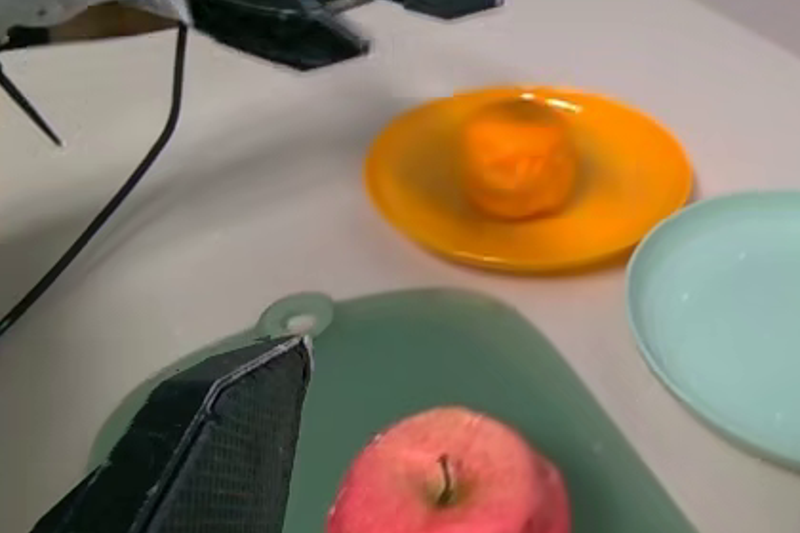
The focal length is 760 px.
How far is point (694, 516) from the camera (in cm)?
29.9
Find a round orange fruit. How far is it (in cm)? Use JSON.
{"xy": [519, 157], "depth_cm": 41.2}
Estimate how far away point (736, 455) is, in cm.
32.2
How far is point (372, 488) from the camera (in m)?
0.23
